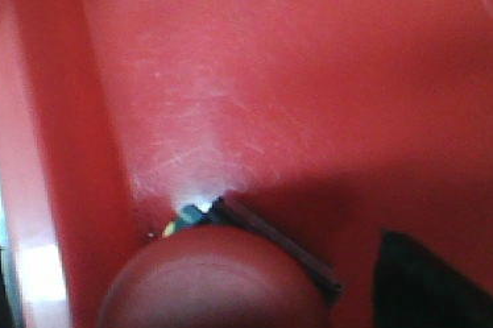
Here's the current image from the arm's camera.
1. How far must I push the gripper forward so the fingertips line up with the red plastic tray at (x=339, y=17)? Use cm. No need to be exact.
I'd say 8 cm.
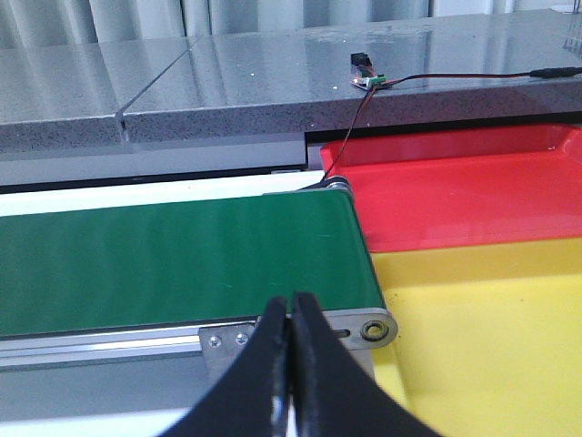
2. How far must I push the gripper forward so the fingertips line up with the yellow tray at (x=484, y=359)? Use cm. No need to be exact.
I'd say 15 cm.
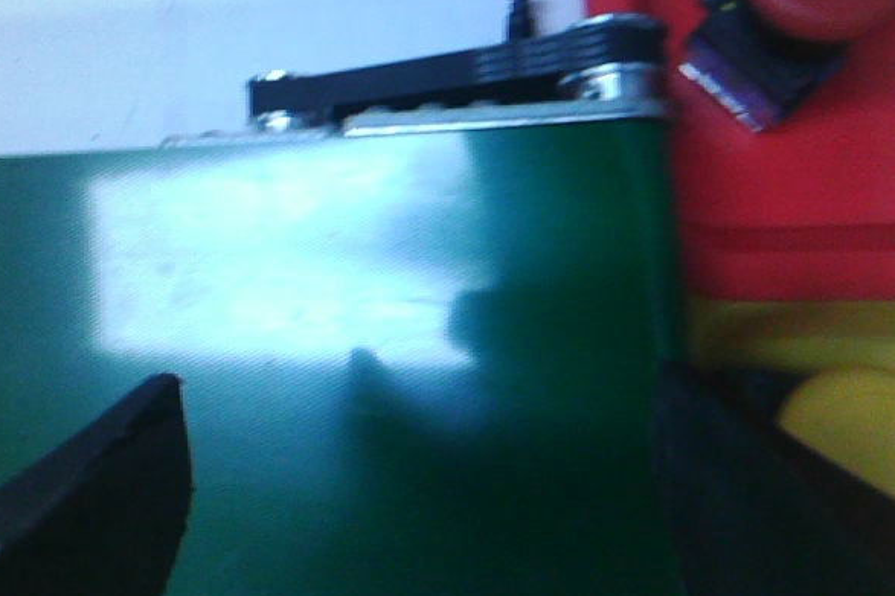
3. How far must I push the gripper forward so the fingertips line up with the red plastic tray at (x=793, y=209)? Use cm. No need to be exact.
I'd say 12 cm.
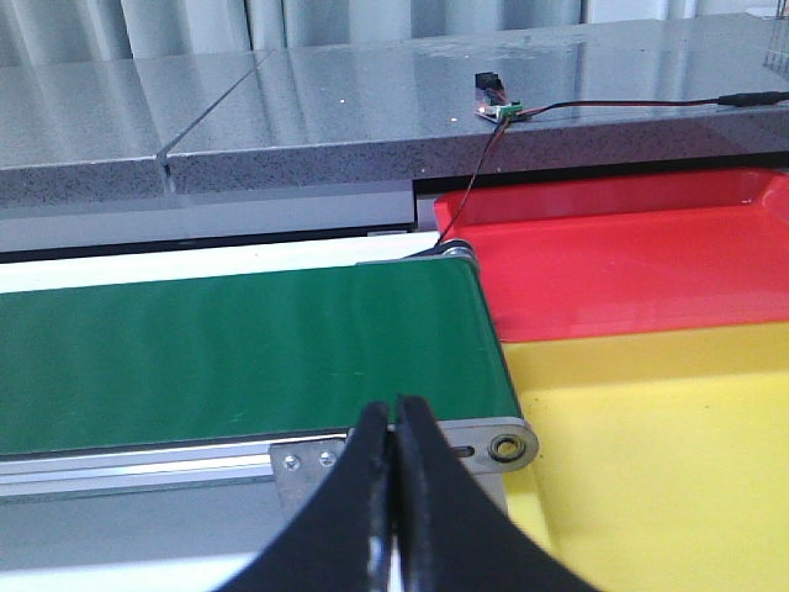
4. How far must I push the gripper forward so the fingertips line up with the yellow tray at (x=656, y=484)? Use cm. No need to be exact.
I'd say 15 cm.
